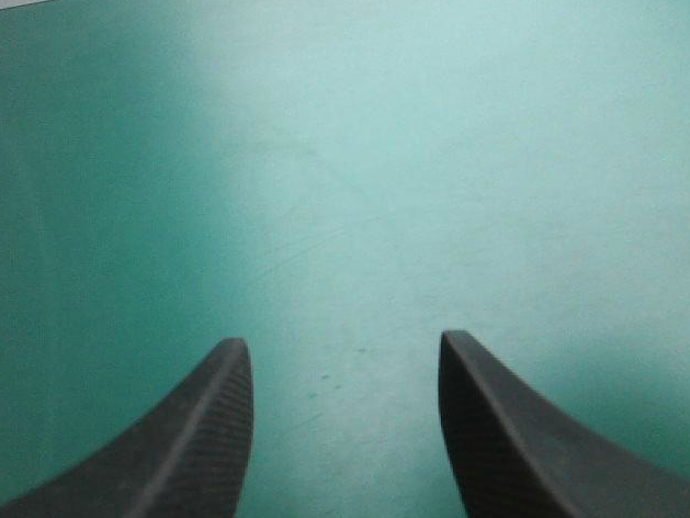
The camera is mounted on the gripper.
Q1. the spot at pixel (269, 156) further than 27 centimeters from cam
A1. yes

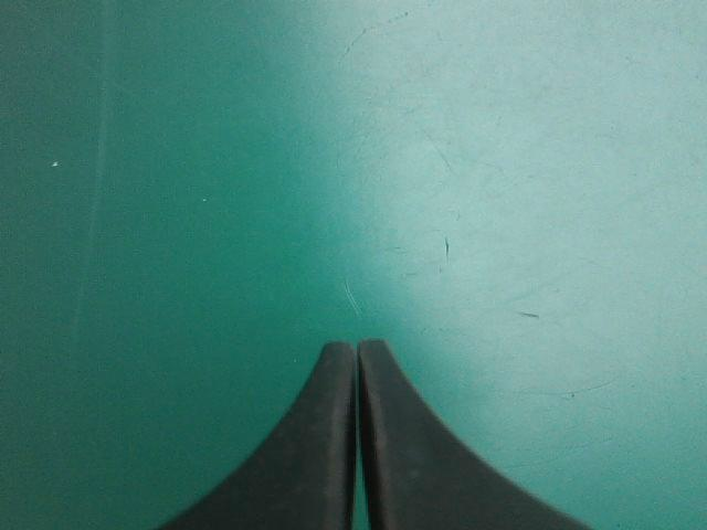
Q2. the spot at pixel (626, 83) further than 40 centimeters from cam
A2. no

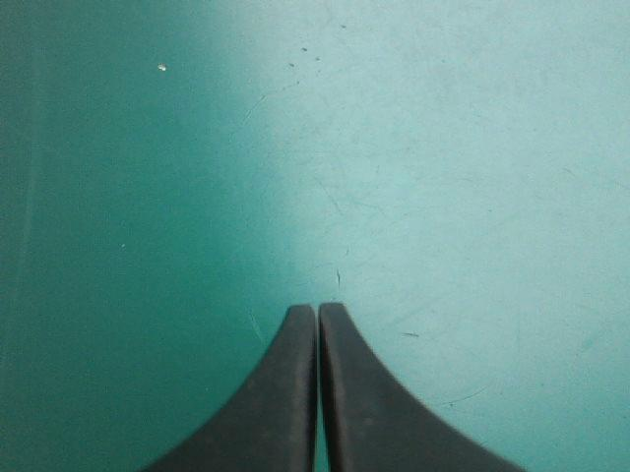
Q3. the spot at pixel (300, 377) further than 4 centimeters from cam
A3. yes

